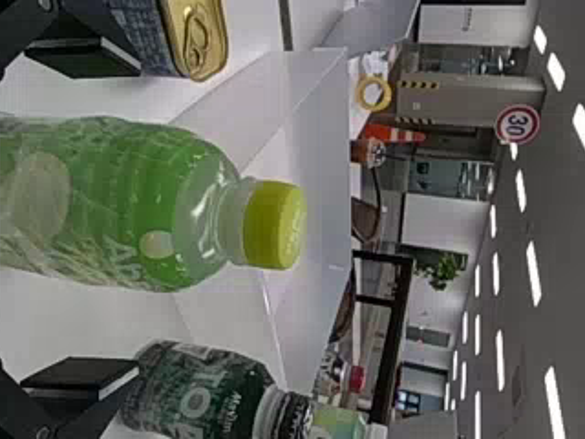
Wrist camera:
In this image, the depth of the point at 150,216 is roughly fifteen centimetres.
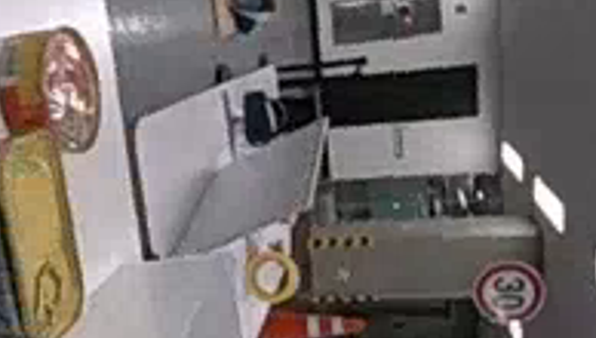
In this image, the depth of the point at 278,238 is roughly one hundred ninety-four centimetres.
